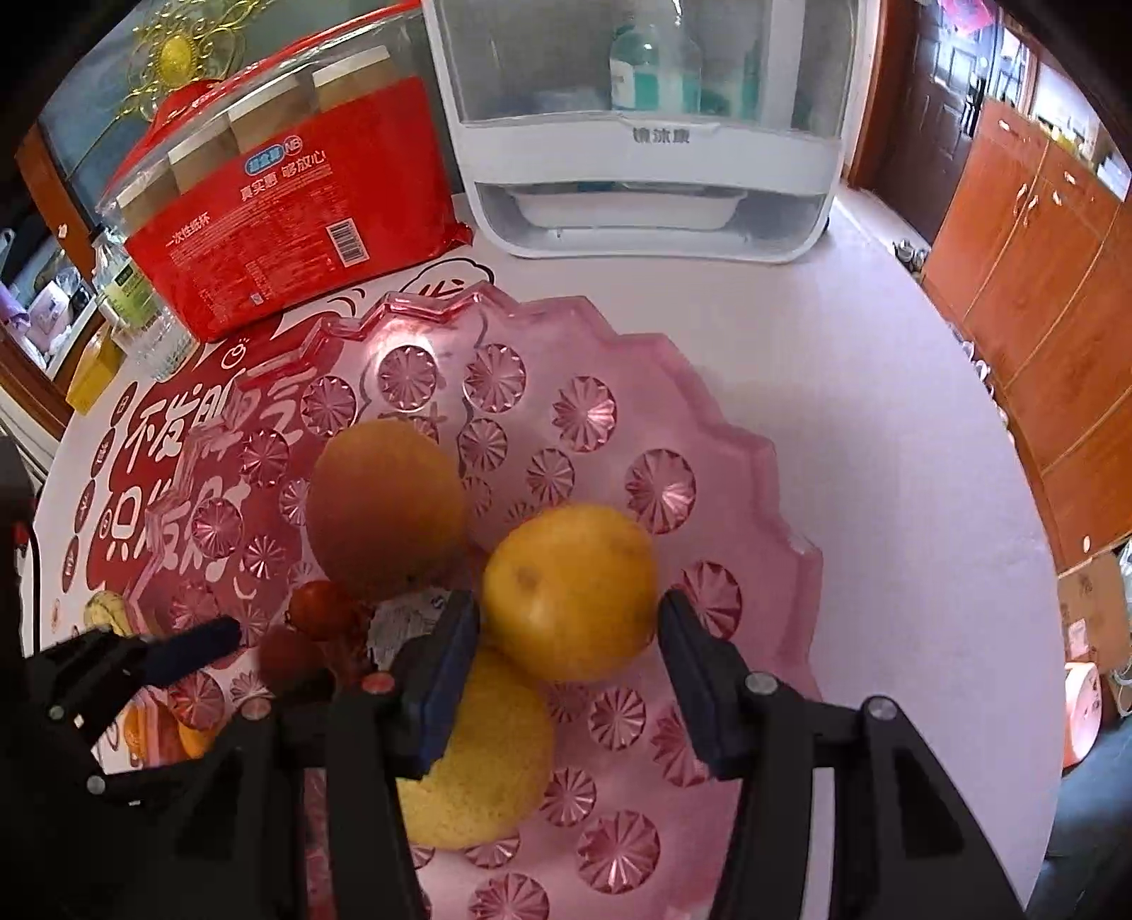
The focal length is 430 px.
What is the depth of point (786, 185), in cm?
19.1
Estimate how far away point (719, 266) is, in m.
0.268
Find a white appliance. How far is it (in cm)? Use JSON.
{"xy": [564, 174], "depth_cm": 20.3}
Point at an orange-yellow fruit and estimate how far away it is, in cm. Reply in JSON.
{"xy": [567, 605], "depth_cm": 10.5}
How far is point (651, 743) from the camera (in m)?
0.119
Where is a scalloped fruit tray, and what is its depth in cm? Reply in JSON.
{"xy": [548, 407], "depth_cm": 17.4}
